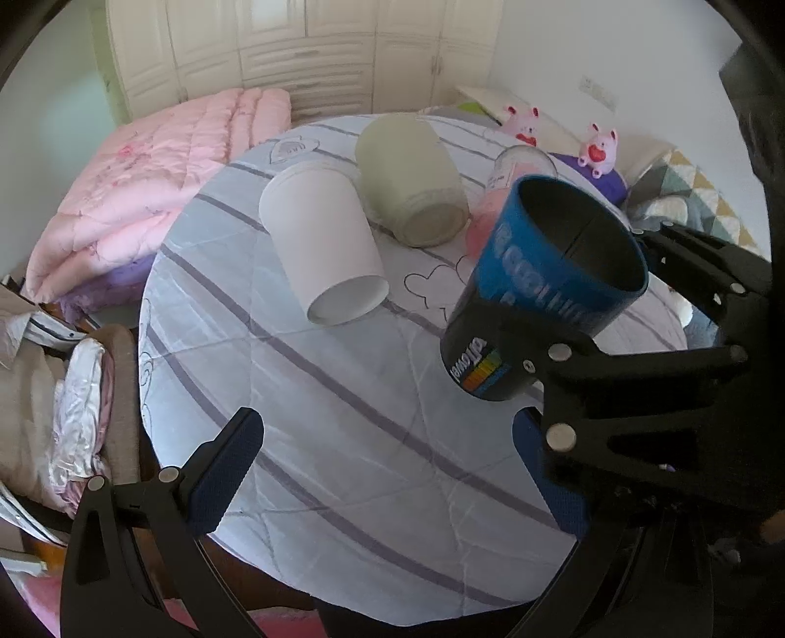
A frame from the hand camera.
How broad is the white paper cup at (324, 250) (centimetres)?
5.9 centimetres
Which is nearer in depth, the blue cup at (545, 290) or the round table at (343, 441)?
the blue cup
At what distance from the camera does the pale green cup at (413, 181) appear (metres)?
0.192 metres
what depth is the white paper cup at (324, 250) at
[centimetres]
16.0 centimetres
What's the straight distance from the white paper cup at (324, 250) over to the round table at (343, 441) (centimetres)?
10.4 centimetres
